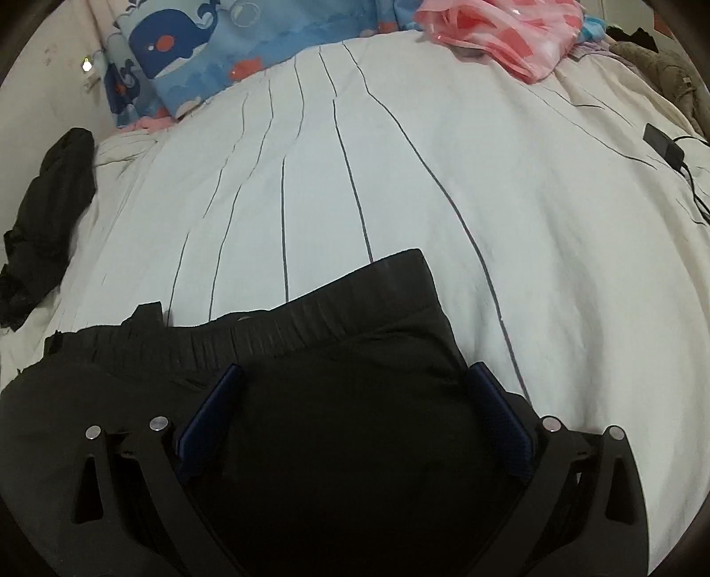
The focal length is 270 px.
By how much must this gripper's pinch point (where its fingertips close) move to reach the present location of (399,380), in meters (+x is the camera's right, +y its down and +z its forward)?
(0.020, 0.005, -0.009)

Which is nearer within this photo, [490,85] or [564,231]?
[564,231]

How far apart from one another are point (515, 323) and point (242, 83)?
762 mm

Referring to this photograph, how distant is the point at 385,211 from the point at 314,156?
11.8 cm

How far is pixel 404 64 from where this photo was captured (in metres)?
0.323

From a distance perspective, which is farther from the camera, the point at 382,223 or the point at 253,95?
the point at 253,95

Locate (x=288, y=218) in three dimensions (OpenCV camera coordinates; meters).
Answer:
(-0.050, -0.056, 0.204)

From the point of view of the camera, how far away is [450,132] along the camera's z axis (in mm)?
209

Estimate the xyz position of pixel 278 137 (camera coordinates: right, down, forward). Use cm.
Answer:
(-9.6, -19.6, 30.5)

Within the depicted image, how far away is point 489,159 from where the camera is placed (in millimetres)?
177

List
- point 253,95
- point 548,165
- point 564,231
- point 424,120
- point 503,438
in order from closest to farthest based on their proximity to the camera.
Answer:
point 503,438
point 564,231
point 548,165
point 424,120
point 253,95

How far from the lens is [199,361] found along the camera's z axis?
0.150m

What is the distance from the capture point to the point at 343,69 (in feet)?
1.204

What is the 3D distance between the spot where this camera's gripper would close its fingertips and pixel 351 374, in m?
0.006

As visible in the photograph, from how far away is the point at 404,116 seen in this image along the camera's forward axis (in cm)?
24.3

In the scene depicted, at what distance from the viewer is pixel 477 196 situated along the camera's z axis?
160 millimetres

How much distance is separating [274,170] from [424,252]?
189 millimetres

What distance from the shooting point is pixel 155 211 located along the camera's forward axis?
0.334 meters

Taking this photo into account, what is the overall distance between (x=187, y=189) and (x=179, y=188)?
0.113 ft

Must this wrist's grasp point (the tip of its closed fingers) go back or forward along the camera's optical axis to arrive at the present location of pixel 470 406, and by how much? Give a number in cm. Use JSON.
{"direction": "back", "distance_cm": 2.4}

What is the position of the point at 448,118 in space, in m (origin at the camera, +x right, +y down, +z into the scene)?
(0.095, -0.172, 0.225)

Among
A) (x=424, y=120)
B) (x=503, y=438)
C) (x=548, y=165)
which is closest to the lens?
(x=503, y=438)

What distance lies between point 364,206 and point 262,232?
0.082 meters

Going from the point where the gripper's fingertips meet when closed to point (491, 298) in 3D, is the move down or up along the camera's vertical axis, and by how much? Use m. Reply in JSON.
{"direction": "up", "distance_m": 0.032}

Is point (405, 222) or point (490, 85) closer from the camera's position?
point (405, 222)

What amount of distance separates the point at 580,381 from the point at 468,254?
0.296ft

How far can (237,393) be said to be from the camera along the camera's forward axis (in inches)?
4.59
